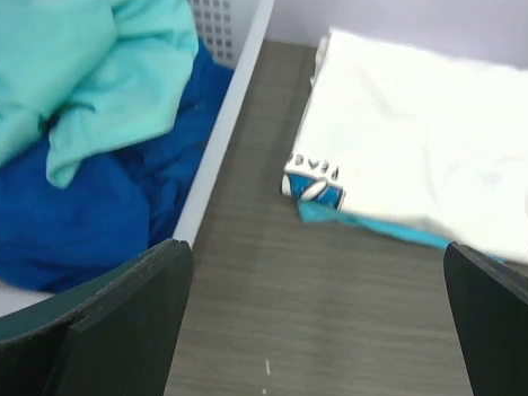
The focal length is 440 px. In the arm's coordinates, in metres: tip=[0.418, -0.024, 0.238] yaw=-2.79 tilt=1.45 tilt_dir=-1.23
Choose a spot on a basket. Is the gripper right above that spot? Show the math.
Basket: pixel (231, 0)
Where the gripper would land: (297, 382)
Error right in the picture ≈ -0.078 m
Error up in the picture ≈ 0.331 m
Picture right, in the arm's axes = (cos(yaw), sin(yaw)) = (cos(-2.79), sin(-2.79)) = (-0.939, -0.344)
Picture up, in the arm's axes = (-sin(yaw), cos(yaw)) = (0.344, -0.939)
Move = error right × picture right + error up × picture up = -0.078 × (-0.939, -0.344) + 0.331 × (0.344, -0.939) = (0.187, -0.284) m
Goal = tip + move = (0.418, -0.024) + (0.187, -0.284) = (0.605, -0.308) m
Length of the move = √(0.187² + (-0.284)²) = 0.340 m
Lined up (within 0.02 m)? 0.340 ≥ 0.02, so no
